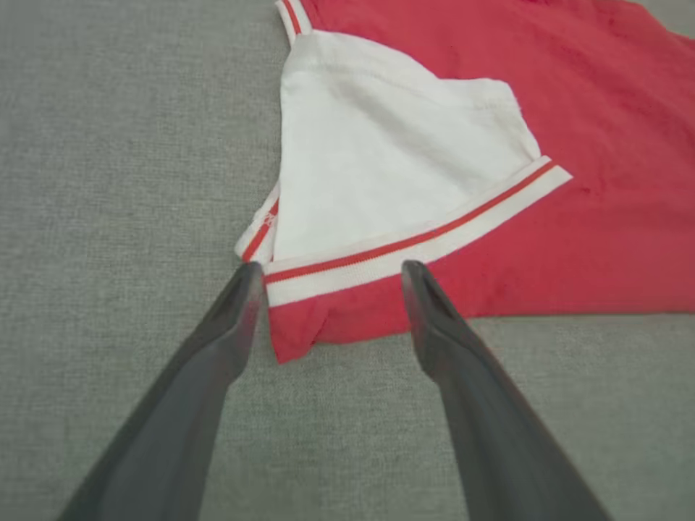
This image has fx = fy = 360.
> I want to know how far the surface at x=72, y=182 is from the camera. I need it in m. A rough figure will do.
I'd say 0.14 metres.
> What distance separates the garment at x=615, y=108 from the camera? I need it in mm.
Roughly 234 millimetres from the viewpoint.
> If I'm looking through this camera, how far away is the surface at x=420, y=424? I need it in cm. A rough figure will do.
15 centimetres from the camera.
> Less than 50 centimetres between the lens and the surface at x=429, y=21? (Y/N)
Y.
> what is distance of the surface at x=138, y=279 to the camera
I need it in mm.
136 millimetres, roughly.
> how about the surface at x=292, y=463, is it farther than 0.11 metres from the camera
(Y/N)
Y.
